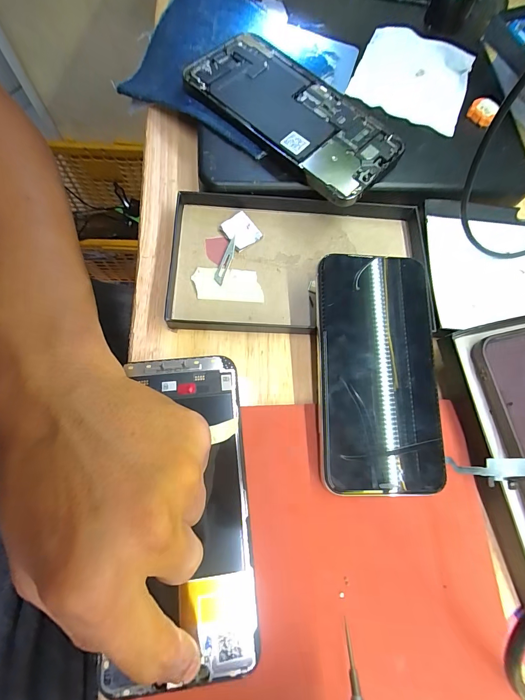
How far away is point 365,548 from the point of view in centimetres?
17.3

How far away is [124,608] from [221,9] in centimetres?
38.8

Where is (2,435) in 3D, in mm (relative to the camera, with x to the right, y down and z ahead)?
(-104, 34, 129)

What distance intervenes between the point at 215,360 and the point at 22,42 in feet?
2.188

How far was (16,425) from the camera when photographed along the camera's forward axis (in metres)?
0.129

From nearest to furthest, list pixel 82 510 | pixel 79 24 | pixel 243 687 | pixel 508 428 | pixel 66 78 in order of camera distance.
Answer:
pixel 82 510
pixel 243 687
pixel 508 428
pixel 79 24
pixel 66 78

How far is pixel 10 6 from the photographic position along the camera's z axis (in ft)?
1.511

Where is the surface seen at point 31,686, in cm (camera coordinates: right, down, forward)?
(-20.5, 29.9, 28.7)

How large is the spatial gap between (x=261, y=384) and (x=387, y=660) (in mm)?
153

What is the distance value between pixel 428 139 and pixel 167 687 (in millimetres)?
370

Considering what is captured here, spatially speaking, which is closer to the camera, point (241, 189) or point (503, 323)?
point (503, 323)

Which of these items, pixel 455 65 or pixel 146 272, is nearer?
pixel 146 272

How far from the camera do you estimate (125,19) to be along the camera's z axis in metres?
0.462

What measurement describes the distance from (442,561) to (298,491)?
85mm

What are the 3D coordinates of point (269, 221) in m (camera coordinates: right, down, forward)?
(0.005, -0.094, 0.237)

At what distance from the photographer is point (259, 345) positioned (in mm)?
212

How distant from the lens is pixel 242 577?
165 millimetres

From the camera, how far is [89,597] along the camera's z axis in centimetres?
9.7

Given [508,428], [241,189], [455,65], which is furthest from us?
[455,65]

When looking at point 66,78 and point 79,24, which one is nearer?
point 79,24

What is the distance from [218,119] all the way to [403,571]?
1.015 feet

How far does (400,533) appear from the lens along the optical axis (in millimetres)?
177

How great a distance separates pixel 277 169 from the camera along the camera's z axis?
0.227 meters
